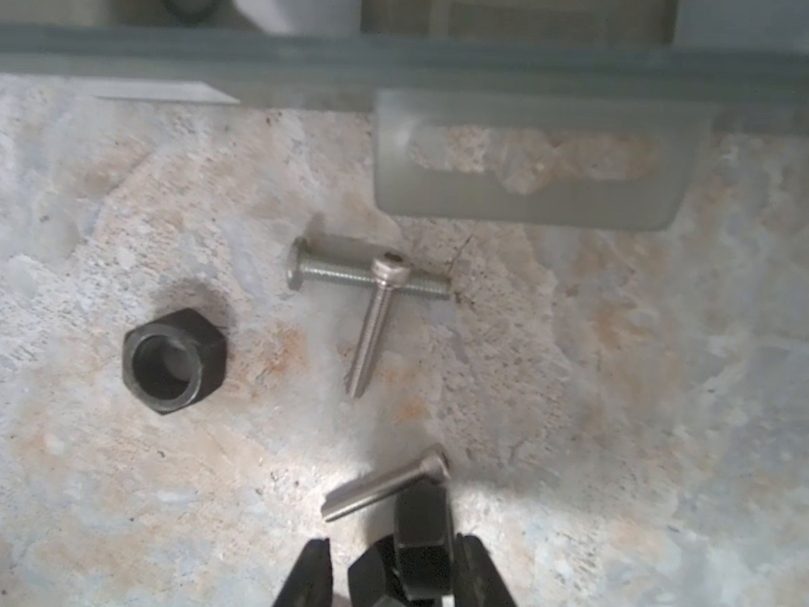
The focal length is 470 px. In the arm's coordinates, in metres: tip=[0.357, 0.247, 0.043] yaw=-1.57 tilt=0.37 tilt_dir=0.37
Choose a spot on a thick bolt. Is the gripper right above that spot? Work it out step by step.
Thick bolt: at (362, 493)
Spot straight below the gripper: (395, 521)
Gap right in the image ≈ -0.010 m
Gap up in the image ≈ 0.000 m
Image right, in the arm's axes = (cos(yaw), sin(yaw)) = (cos(-1.57), sin(-1.57)) = (0.001, -1.000)
Image up, in the arm's axes = (-sin(yaw), cos(yaw)) = (1.000, 0.001)
Move = gap right * image right + gap up * image up = -0.010 * (0.001, -1.000) + 0.000 * (1.000, 0.001) = (0.000, 0.010) m
New position = tip + move = (0.357, 0.247) + (0.000, 0.010) = (0.357, 0.257) m
Length of the move = sqrt(0.000^2 + 0.010^2) = 0.010 m
Lined up (within 0.02 m)? 0.010 < 0.02, so yes
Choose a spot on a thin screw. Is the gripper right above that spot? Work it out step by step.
Thin screw: at (389, 267)
Spot straight below the gripper: (395, 521)
Gap right in the image ≈ -0.002 m
Gap up in the image ≈ 0.054 m
Image right, in the arm's axes = (cos(yaw), sin(yaw)) = (cos(-1.57), sin(-1.57)) = (0.001, -1.000)
Image up, in the arm's axes = (-sin(yaw), cos(yaw)) = (1.000, 0.001)
Move = gap right * image right + gap up * image up = -0.002 * (0.001, -1.000) + 0.054 * (1.000, 0.001) = (0.054, 0.002) m
New position = tip + move = (0.357, 0.247) + (0.054, 0.002) = (0.411, 0.249) m
Length of the move = sqrt(0.054^2 + 0.002^2) = 0.054 m
Lined up (within 0.02 m)? 0.054 >= 0.02, so no
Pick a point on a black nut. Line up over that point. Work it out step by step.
Black nut: at (172, 348)
Spot straight below the gripper: (395, 521)
Gap right in the image ≈ -0.054 m
Gap up in the image ≈ 0.036 m
Image right, in the arm's axes = (cos(yaw), sin(yaw)) = (cos(-1.57), sin(-1.57)) = (0.001, -1.000)
Image up, in the arm's axes = (-sin(yaw), cos(yaw)) = (1.000, 0.001)
Move = gap right * image right + gap up * image up = -0.054 * (0.001, -1.000) + 0.036 * (1.000, 0.001) = (0.036, 0.054) m
New position = tip + move = (0.357, 0.247) + (0.036, 0.054) = (0.393, 0.301) m
Length of the move = sqrt(0.036^2 + 0.054^2) = 0.065 m
Lined up before the move (within 0.02 m)? 0.065 >= 0.02, so no
